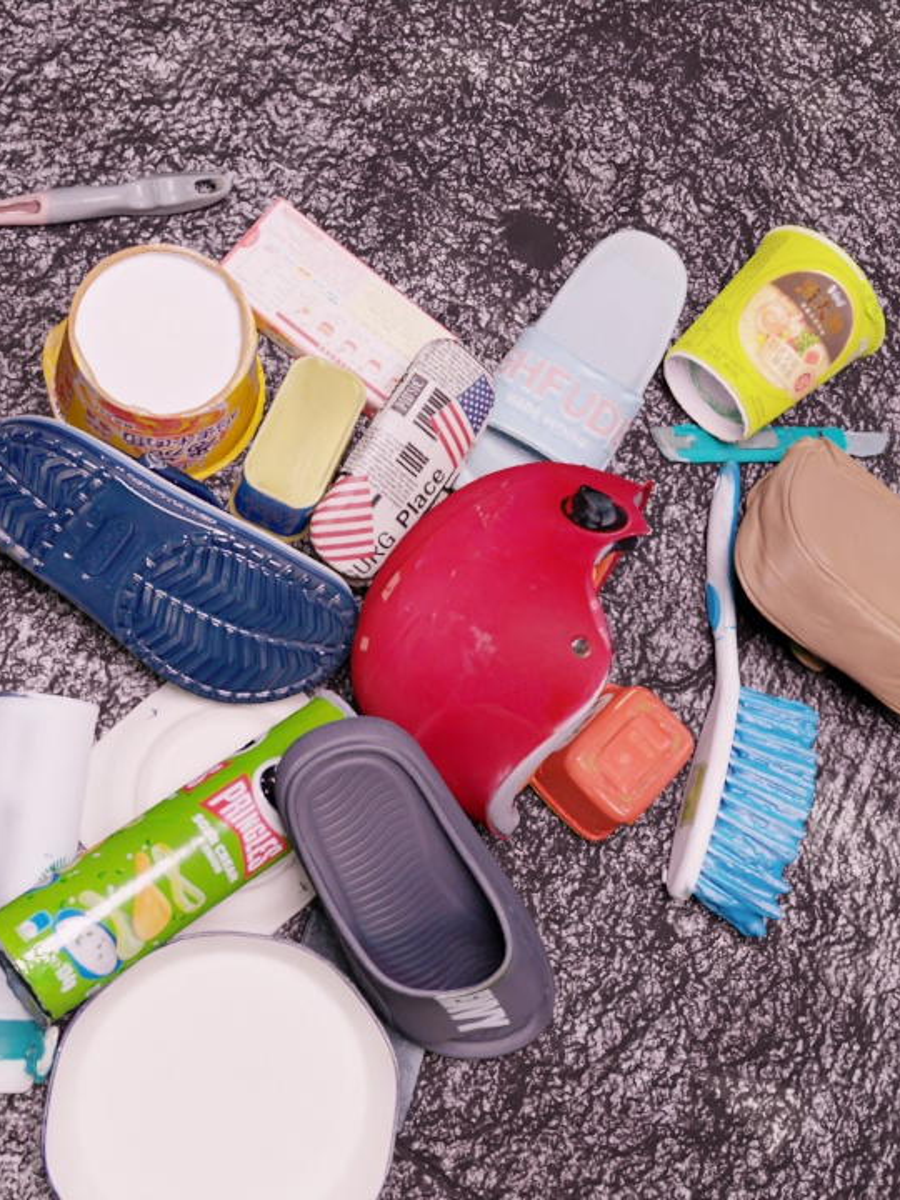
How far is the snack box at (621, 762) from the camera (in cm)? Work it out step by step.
Edge pixels: (664, 702), (561, 820)
True size ≈ 10.0 cm
Size in the image = sqrt((664 - 561)^2 + (820 - 702)^2) = 157 px
Focal length ≈ 1530 px
Distance = focal length * true size / size in the image = 1530 * 10.0 / 157 = 97.5 cm
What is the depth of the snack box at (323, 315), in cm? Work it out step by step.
Edge pixels: (240, 238), (405, 371)
True size ≈ 14.1 cm
Size in the image = sqrt((405 - 240)^2 + (371 - 238)^2) = 212 px
Distance = focal length * true size / size in the image = 1530 * 14.1 / 212 = 101.8 cm
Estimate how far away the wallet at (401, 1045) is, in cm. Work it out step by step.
Edge pixels: (312, 906), (411, 1104)
True size ≈ 13.7 cm
Size in the image = sqrt((411 - 312)^2 + (1104 - 906)^2) = 221 px
Distance = focal length * true size / size in the image = 1530 * 13.7 / 221 = 94.8 cm
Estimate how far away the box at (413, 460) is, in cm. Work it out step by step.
Edge pixels: (474, 356), (333, 568)
True size ≈ 16.0 cm
Size in the image = sqrt((474 - 333)^2 + (568 - 356)^2) = 255 px
Distance = focal length * true size / size in the image = 1530 * 16.0 / 255 = 96.0 cm
